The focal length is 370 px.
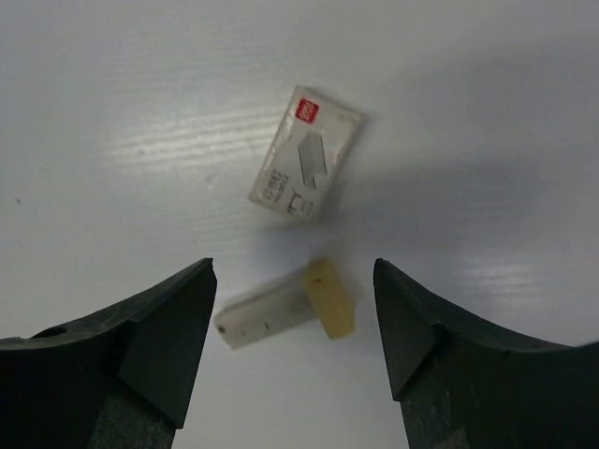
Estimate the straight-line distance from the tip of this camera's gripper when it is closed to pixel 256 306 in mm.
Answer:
44

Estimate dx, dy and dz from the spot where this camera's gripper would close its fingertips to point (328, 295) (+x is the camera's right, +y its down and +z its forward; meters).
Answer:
(0.015, 0.014, 0.016)

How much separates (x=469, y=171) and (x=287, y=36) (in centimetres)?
10.0

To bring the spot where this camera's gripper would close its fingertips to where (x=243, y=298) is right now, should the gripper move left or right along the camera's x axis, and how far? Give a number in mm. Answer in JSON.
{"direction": "left", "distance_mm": 28}

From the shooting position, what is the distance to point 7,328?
0.705ft

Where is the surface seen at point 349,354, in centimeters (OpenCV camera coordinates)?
(2.2, 7.0, 19.5)

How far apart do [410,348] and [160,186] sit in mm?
142

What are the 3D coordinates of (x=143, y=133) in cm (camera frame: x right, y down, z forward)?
(-7.9, -4.3, 17.6)

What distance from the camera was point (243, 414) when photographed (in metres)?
0.213

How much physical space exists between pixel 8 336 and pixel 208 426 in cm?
13.0

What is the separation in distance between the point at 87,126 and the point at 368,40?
139 mm

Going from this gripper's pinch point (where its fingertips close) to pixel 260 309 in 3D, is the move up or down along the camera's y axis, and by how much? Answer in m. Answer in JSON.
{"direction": "down", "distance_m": 0.024}

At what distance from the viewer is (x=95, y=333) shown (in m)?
0.073

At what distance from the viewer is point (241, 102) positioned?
168 mm

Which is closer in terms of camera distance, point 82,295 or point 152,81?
point 152,81

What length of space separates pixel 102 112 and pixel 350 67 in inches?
4.72

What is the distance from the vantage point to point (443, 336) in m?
0.075

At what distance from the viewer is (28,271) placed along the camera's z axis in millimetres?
203

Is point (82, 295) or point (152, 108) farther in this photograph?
point (82, 295)

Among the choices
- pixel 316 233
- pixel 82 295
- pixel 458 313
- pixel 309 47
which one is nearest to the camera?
pixel 458 313

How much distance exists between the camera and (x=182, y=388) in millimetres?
111

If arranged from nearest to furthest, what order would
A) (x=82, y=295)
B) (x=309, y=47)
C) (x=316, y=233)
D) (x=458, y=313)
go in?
(x=458, y=313), (x=309, y=47), (x=316, y=233), (x=82, y=295)

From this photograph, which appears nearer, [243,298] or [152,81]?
[152,81]

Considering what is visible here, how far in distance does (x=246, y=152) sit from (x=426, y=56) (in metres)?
0.090

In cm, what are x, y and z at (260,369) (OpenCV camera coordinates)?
(-2.6, 8.2, 20.3)

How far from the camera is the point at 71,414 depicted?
6.2 centimetres

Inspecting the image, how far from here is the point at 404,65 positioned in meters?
0.157
